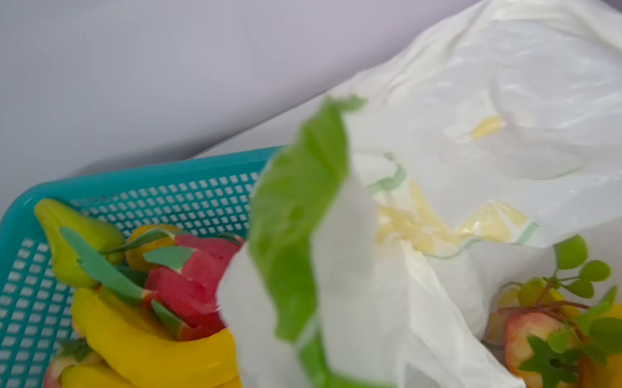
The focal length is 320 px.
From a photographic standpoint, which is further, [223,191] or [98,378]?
[223,191]

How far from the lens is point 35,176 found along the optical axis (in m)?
0.43

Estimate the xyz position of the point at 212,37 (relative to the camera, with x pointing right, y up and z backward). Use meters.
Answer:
(-0.111, 0.168, -0.390)

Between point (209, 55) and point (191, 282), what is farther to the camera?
point (209, 55)

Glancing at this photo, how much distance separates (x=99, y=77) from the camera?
374mm

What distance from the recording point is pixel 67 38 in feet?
1.11

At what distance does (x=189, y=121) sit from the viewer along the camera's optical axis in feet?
1.50

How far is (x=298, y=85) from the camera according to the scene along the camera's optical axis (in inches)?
19.00

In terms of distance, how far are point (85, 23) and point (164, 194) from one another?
169 millimetres

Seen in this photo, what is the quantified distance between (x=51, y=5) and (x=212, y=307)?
29.4 centimetres

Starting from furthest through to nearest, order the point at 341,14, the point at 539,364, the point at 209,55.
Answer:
the point at 341,14 → the point at 209,55 → the point at 539,364

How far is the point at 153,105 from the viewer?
1.377ft

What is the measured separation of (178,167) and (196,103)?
0.15m

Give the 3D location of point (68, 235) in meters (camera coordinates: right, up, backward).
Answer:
(-0.207, -0.034, -0.293)

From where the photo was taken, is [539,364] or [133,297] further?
[133,297]

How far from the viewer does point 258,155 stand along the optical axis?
31.4cm

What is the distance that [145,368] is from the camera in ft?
0.77

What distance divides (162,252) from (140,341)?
0.07 m

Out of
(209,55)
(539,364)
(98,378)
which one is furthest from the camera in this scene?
(209,55)

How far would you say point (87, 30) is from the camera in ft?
1.11

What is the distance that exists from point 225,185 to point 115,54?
0.18 metres

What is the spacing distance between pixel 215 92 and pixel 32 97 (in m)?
0.18

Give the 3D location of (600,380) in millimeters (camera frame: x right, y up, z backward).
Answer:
(197, -119, -197)
